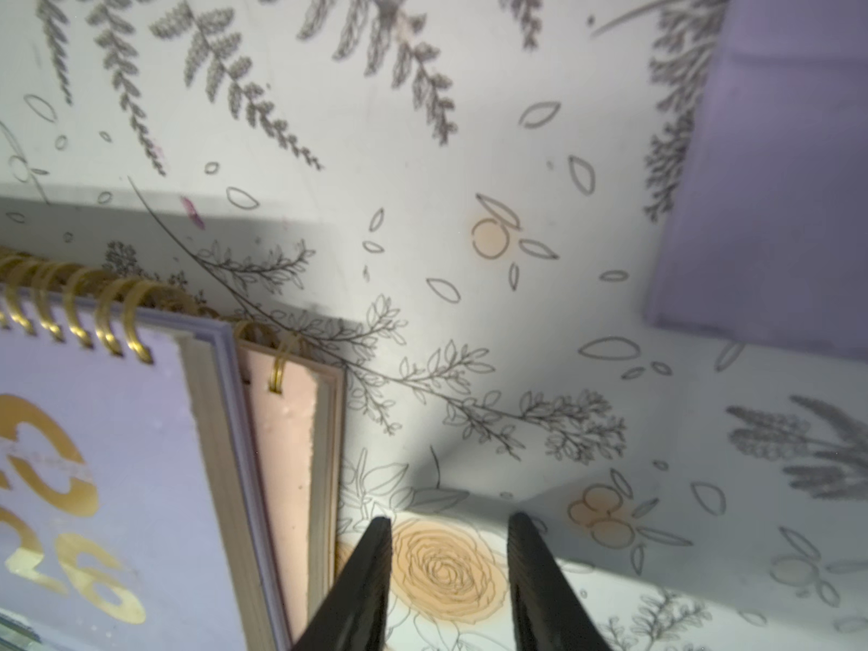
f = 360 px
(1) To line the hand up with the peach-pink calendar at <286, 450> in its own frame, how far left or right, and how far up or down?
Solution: Go 4.0 centimetres left and 2.2 centimetres up.
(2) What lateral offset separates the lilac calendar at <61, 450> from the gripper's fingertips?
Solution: It comes to 10.3 centimetres left.
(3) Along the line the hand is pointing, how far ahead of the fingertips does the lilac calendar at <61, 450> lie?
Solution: That'd be 1.0 centimetres.
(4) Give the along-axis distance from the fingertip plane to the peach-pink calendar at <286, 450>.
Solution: It's 0.6 centimetres.
